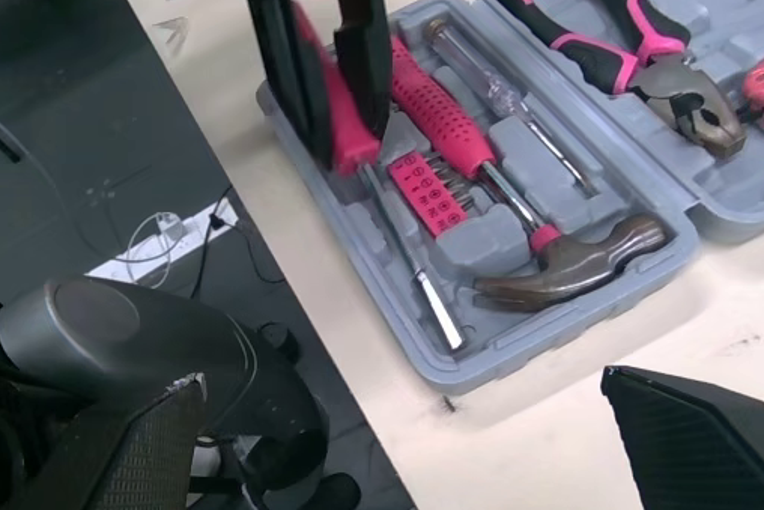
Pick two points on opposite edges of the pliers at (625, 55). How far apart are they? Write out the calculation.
Physical size ~ 4.5 cm
Edges: (597, 87), (663, 15)
Size in the image = sqrt((663 - 597)**2 + (87 - 15)**2) = 98 px
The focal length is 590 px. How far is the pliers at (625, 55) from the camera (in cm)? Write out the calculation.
Distance from the camera = focal length * physical size / size in the image = 590 * 4.5 / 98 = 27.1 cm
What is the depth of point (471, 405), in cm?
23.9
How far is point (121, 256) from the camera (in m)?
1.29
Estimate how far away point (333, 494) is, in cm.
89.4
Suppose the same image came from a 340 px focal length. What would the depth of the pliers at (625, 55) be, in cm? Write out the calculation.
Distance from the camera = focal length * physical size / size in the image = 340 * 4.5 / 98 = 15.6 cm
